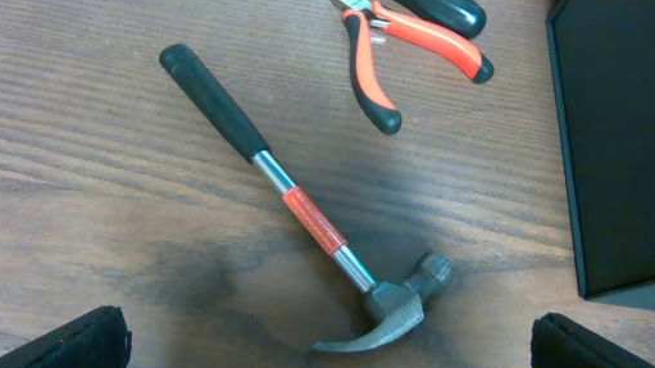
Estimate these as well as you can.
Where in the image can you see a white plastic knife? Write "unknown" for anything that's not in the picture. unknown
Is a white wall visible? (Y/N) N
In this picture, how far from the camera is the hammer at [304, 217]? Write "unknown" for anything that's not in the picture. 18.4 cm
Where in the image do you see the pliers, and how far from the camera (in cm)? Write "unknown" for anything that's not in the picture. [368, 69], 22.2 cm
